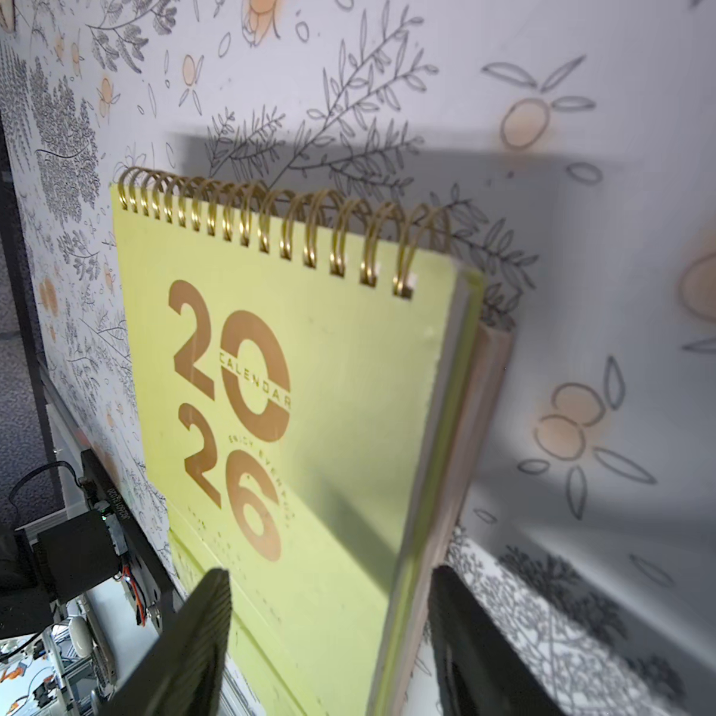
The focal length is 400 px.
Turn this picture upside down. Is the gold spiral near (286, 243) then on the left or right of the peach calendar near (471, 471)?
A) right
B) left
A)
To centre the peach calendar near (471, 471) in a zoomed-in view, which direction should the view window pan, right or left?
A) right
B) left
A)
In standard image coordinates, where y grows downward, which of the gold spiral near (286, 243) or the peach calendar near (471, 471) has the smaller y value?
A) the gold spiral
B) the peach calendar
A)
